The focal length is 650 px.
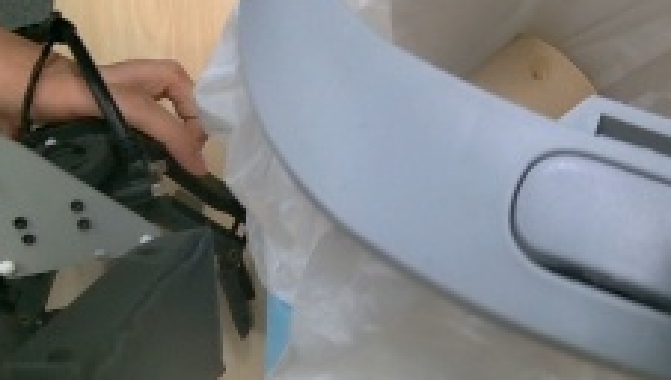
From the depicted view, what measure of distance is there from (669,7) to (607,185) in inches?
7.62

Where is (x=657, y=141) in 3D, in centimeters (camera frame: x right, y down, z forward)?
(6.2, -0.9, 11.8)

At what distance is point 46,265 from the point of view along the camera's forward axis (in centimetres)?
25.9

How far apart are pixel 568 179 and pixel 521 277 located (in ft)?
0.06

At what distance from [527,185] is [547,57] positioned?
212 millimetres

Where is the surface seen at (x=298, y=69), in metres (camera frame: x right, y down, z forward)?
(-0.007, -0.023, 0.126)

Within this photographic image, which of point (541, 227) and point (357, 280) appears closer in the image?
point (541, 227)

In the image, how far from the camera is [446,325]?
0.13m

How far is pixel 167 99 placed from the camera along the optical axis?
0.34 metres

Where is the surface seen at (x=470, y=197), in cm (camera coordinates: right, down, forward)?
(2.3, 0.1, 10.9)

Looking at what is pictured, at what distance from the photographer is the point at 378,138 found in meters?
0.12

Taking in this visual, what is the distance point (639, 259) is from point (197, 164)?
9.48 inches

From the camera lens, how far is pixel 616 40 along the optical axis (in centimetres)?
28.4

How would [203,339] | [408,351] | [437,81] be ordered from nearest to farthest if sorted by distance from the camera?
[203,339], [437,81], [408,351]

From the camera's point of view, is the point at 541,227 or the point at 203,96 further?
the point at 203,96

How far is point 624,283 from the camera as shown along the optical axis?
0.10 metres

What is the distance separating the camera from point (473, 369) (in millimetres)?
134

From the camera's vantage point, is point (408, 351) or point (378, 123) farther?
point (408, 351)

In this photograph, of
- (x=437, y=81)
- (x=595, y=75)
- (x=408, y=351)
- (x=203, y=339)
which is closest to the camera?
(x=203, y=339)

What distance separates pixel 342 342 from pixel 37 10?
1396mm

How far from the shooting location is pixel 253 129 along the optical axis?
144mm

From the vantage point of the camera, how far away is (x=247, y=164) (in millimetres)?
152

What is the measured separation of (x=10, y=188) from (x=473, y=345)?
0.19 meters
